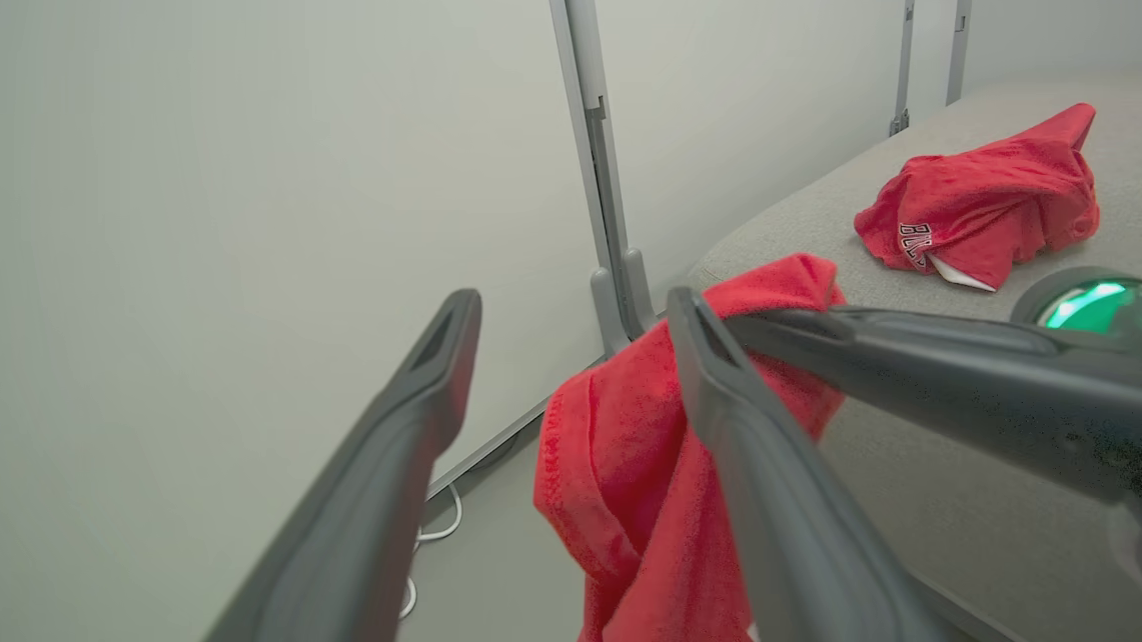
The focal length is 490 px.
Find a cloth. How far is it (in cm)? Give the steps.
Position in the image: (981, 205)
Endpoints: (969, 151), (1008, 273)
Span in the image = √((1008 - 969)² + (273 - 151)²) = 128 px
Physical span ≈ 10.6 cm
Depth = focal length · physical span / span in the image = 490 · 10.6 / 128 = 40.6 cm
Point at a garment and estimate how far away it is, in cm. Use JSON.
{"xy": [630, 503], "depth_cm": 12.0}
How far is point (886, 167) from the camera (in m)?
0.646
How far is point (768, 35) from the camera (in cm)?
92.1
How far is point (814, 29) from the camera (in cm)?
100.8
